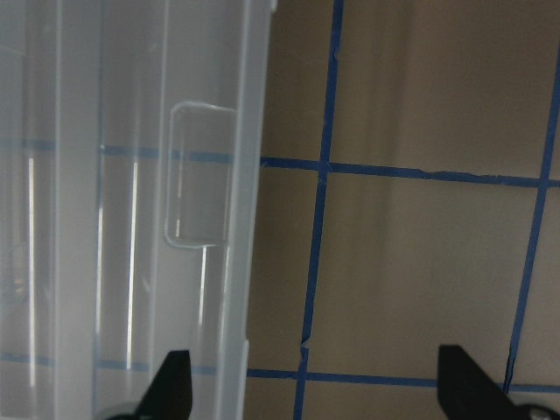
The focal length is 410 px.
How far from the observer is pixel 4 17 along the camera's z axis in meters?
0.39

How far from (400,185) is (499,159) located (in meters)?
0.11

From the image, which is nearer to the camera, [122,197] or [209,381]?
[122,197]

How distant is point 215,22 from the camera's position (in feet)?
1.31

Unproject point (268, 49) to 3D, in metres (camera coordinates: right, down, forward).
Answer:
(-0.014, -0.159, 0.404)

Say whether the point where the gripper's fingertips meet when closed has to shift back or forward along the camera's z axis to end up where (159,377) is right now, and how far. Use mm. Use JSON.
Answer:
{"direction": "back", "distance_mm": 36}

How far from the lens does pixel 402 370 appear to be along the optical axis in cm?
46.4

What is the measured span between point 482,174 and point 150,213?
0.35m

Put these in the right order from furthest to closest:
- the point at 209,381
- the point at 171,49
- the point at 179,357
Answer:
the point at 209,381, the point at 171,49, the point at 179,357

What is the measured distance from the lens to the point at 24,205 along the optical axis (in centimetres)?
42.0

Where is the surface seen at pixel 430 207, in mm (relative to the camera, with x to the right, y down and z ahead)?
(159, -2, 435)

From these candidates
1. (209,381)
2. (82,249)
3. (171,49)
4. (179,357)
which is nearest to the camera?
(179,357)

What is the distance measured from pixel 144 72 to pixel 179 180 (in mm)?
112

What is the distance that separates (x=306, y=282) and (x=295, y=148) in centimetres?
14.5

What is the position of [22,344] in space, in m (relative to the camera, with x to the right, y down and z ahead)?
(-0.285, 0.148, 0.445)

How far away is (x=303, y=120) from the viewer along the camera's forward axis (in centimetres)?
41.6

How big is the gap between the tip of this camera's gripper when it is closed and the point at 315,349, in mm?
314

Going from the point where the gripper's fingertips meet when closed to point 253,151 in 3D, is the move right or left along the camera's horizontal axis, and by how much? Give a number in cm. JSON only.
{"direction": "left", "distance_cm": 4.1}

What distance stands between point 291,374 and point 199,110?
306 millimetres

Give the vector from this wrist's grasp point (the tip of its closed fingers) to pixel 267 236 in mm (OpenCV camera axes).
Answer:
(-27, -29, 275)

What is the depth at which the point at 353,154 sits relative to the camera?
42.3 centimetres

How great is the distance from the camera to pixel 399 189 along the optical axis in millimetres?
430

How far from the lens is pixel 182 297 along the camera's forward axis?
443 mm

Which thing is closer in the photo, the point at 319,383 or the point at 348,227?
the point at 348,227

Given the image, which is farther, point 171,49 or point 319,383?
point 319,383

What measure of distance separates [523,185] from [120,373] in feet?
1.60

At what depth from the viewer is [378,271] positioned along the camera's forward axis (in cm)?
44.5
